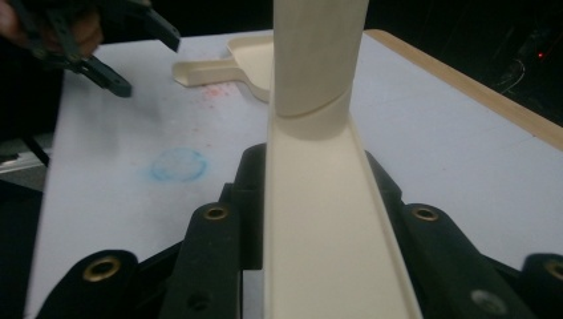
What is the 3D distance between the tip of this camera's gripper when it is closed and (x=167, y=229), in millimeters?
146

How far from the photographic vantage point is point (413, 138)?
0.318 m

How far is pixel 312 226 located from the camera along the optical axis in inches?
2.86

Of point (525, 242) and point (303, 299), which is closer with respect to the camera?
point (303, 299)

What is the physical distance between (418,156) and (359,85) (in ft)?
0.473

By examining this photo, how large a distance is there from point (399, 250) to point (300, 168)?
1.37 inches

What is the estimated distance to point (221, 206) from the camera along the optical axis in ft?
0.247

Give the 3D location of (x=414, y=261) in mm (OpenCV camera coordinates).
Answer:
(29, 22, 63)

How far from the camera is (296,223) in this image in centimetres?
7.4

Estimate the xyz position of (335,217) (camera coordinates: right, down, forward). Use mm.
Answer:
(14, 15, 74)

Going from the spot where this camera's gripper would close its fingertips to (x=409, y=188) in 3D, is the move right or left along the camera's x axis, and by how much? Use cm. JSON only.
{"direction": "right", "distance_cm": 10.9}

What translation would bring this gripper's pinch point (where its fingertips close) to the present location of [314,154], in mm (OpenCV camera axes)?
(1, -8, -22)

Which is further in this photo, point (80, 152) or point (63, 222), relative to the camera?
point (80, 152)

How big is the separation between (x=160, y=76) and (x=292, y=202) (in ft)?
1.190

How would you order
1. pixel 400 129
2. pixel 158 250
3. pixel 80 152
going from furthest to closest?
pixel 400 129
pixel 80 152
pixel 158 250

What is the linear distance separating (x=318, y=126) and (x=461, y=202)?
223mm

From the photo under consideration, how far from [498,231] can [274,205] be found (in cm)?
24.3

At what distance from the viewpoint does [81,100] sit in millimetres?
328

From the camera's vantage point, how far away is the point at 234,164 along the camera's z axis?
27.0 centimetres

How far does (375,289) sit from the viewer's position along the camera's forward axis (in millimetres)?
61

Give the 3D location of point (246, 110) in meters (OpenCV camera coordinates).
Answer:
(-0.040, -0.056, 0.334)

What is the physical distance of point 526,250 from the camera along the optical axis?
0.223m

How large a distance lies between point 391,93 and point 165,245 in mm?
331

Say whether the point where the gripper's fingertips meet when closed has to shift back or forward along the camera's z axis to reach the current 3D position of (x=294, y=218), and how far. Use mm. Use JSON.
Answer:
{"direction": "back", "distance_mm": 38}

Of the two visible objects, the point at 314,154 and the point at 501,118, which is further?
the point at 501,118

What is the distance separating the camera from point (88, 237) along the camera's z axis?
20.6 centimetres

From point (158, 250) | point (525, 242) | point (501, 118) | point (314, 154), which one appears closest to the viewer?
point (314, 154)
